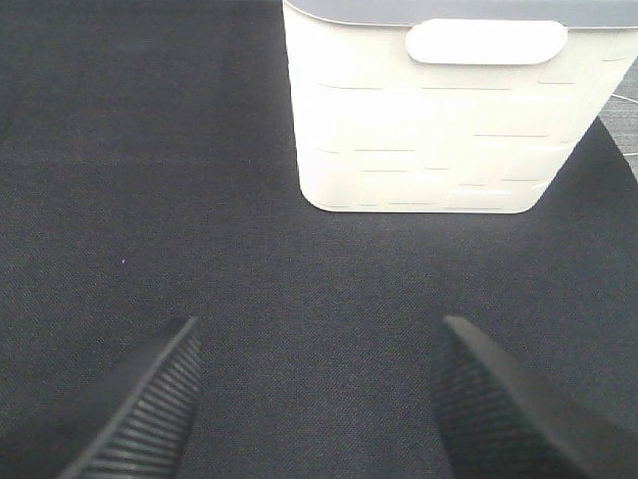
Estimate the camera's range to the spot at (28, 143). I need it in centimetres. 49.1 centimetres
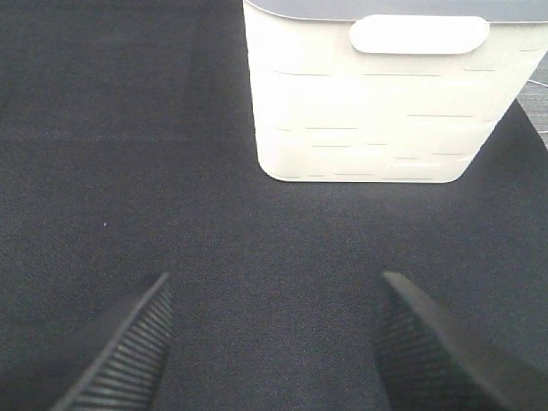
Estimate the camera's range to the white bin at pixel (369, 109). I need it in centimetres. 36.2 centimetres
